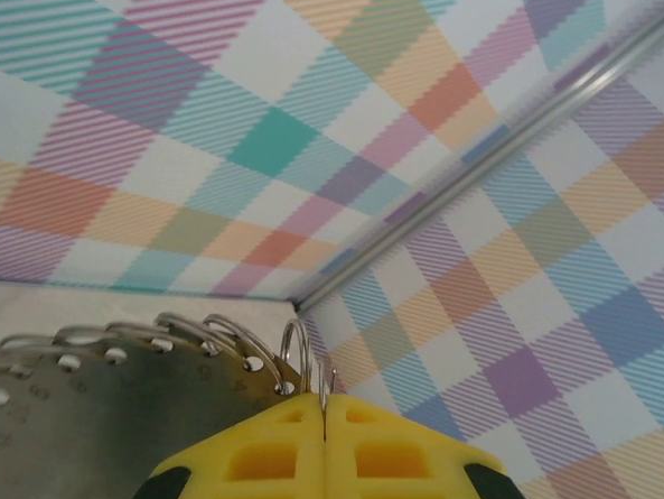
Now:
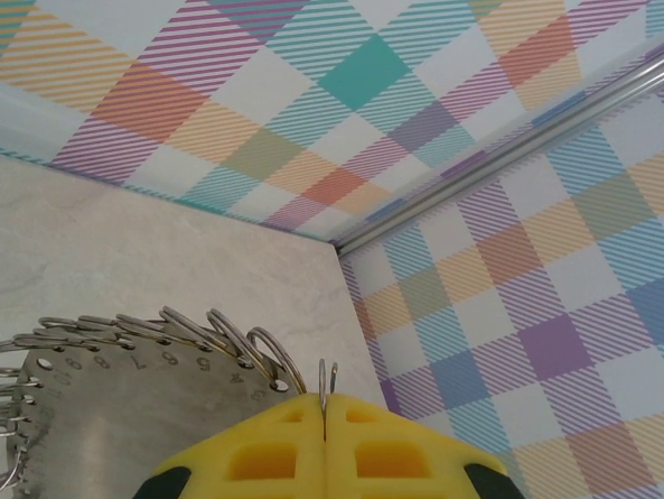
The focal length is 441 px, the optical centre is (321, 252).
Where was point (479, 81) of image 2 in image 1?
[395, 131]
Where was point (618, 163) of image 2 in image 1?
[550, 189]
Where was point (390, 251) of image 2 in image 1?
[349, 302]
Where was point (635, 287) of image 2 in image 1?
[587, 310]
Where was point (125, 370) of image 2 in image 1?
moved
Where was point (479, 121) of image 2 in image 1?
[407, 167]
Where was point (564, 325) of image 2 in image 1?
[526, 358]
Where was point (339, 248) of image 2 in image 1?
[298, 304]
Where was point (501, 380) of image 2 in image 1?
[473, 423]
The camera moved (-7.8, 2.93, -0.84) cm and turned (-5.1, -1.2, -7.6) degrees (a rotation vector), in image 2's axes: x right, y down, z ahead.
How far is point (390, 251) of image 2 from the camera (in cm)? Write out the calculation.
Same point in image 1: (349, 302)
Lens distortion: small
Without the rotation = (349, 302) rotated by (5.1, 1.2, 7.6) degrees = (354, 267)
Disparity in x = 354 - 390 = -36 px
Pixels from centre = 354 - 321 = 33 px
Depth = (focal length * move right - pixels from centre * move ahead) / disparity = (441 * (-7.8) - 33 * (-0.84)) / (-36) = (-3439.8 - (-27.72)) / (-36) = -3412.08 / (-36) = 94.8 cm
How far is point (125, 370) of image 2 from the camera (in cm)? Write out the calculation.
Same point in image 1: it moved, so can't triangulate
Estimated depth ~ 12.7 cm
